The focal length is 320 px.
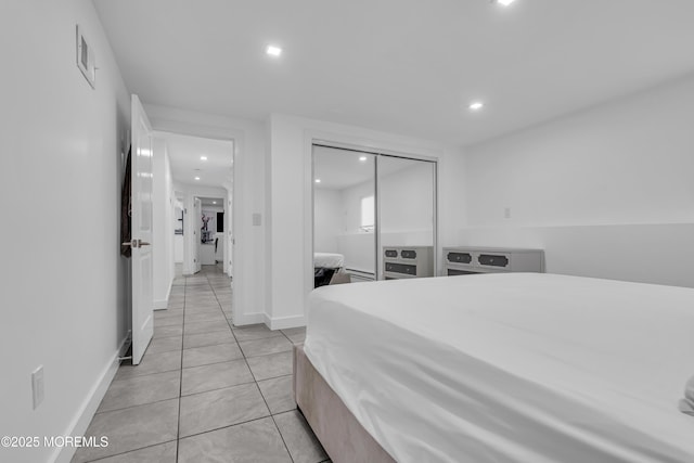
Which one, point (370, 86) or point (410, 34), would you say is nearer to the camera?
point (410, 34)

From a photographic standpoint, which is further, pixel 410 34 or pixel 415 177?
pixel 415 177

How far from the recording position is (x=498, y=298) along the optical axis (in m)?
1.26

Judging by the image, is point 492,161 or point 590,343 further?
point 492,161

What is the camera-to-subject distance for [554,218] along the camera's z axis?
11.5 feet

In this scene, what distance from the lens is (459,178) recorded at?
4621mm

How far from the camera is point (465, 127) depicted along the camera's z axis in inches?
151

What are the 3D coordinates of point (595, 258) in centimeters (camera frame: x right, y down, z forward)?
(235, 26, 305)

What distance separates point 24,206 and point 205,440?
1220 millimetres

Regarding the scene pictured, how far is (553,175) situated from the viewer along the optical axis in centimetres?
355

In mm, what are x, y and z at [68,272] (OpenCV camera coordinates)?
(-1276, 189, 1483)

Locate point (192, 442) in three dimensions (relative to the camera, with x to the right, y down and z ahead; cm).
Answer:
(-71, 98, 149)

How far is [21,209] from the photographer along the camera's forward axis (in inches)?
42.4

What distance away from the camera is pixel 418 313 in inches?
41.0

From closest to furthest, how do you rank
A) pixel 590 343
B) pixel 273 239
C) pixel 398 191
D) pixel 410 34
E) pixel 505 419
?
pixel 505 419
pixel 590 343
pixel 410 34
pixel 273 239
pixel 398 191

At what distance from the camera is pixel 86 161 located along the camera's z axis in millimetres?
1743

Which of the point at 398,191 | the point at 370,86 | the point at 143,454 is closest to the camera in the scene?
the point at 143,454

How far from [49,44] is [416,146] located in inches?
145

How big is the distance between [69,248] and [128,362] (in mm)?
1397

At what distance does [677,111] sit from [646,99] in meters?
0.26

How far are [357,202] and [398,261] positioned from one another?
3.11 feet

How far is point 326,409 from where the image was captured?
132 cm

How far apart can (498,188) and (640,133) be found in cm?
150
